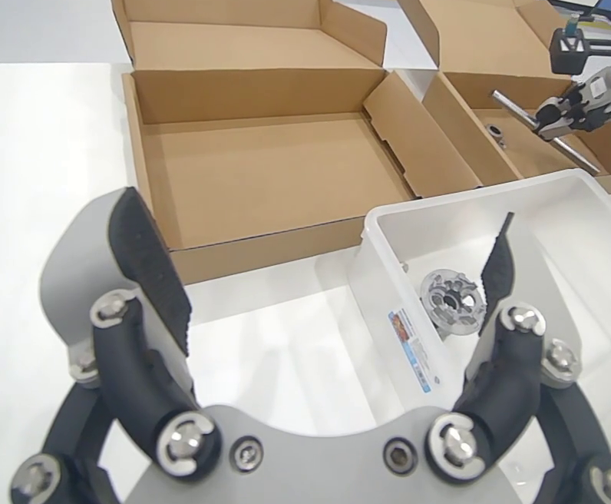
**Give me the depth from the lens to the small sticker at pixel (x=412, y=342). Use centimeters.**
27.8 cm

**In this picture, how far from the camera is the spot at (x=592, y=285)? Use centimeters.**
41.6 cm

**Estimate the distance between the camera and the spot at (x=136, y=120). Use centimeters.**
31.7 cm

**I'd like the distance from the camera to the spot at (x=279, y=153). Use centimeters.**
44.0 cm

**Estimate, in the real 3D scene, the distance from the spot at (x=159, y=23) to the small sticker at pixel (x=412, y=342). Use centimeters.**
54.6 cm

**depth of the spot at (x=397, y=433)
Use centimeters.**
6.6 cm

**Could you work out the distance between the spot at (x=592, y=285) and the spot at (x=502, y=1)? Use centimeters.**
57.5 cm

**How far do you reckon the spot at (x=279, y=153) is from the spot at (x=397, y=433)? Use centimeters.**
40.6 cm

